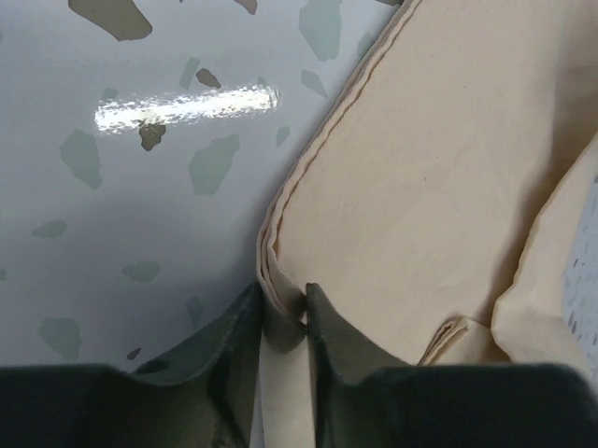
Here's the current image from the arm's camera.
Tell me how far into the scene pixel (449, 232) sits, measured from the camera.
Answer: 21.6cm
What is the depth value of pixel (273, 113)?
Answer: 13.8cm
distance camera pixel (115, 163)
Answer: 11.2cm
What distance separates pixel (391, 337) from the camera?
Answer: 20.8cm
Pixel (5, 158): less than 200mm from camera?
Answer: yes
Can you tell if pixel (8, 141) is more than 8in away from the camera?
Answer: no
